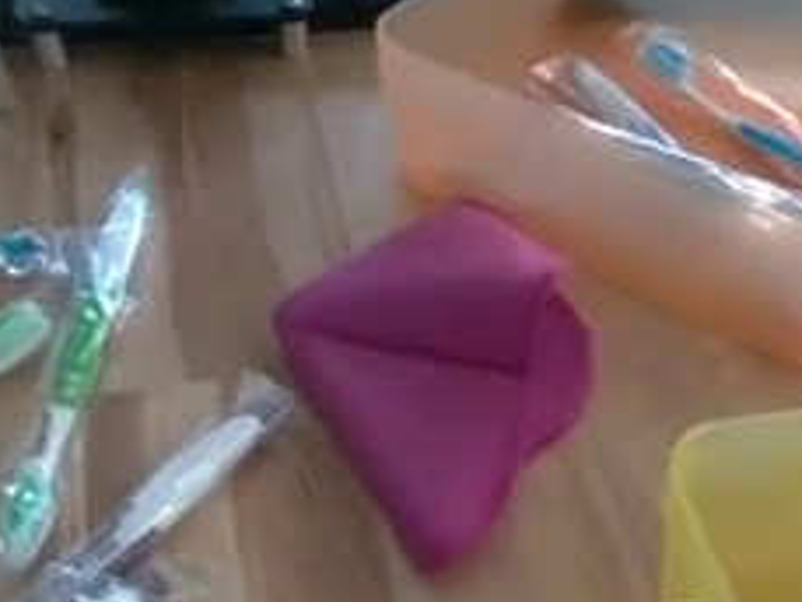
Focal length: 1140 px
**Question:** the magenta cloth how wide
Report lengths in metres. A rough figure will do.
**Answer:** about 0.10 m

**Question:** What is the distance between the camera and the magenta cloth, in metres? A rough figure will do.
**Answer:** about 0.39 m

